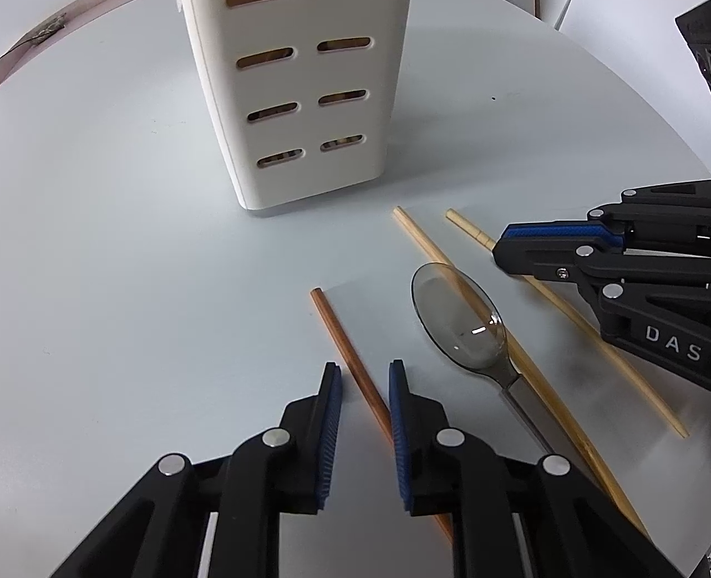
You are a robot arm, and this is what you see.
### What's the length of the vector from point (602, 481) to the brown chopstick at (344, 339), in cm?
14.0 centimeters

### What is the depth value of the brown chopstick at (344, 339), in cm?
13.9 centimeters

### Camera distance of point (300, 507), in cm?
6.8 centimeters

### Checking: how far is point (291, 16) from my camera right now, in cm?
8.7 centimeters

### is point (602, 481) further away than 9 centimeters from cam
Return a boolean.
true

### Range to point (389, 266), in cm?
15.5 centimeters

